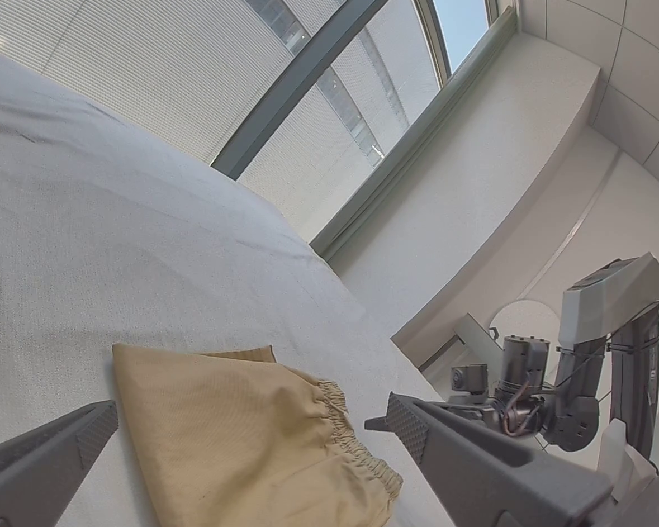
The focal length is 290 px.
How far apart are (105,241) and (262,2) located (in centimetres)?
132.1

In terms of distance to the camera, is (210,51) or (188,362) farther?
(210,51)

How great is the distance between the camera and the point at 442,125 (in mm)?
2039

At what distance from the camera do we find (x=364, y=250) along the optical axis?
7.017 feet

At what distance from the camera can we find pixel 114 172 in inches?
16.86

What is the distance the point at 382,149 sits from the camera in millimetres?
2144

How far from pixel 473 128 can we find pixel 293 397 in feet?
7.553

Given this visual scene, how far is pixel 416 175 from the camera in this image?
6.818ft

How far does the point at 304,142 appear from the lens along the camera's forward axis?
1628 millimetres

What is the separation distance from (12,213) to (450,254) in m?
2.104

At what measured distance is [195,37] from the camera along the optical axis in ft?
2.946

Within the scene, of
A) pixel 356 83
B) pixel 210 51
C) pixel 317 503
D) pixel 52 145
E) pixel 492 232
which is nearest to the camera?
pixel 317 503

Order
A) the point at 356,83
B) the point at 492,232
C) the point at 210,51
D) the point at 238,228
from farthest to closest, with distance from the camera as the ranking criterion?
the point at 492,232 > the point at 356,83 > the point at 210,51 > the point at 238,228

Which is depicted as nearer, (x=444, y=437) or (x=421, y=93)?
(x=444, y=437)

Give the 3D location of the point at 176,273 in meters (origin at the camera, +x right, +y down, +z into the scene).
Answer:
(-0.207, 0.014, 0.361)

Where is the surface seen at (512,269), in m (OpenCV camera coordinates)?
(1.581, 0.054, 2.405)

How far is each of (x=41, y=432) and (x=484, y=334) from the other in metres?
2.659

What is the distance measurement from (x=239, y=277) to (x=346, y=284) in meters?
1.660

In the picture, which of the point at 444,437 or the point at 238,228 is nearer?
the point at 444,437

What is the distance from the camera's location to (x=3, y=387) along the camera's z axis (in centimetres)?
9.7

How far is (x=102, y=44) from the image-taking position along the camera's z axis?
2.177 ft

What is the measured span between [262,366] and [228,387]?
0.177 ft

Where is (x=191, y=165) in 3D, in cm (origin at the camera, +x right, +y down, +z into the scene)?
(-49.4, -36.8, 95.0)
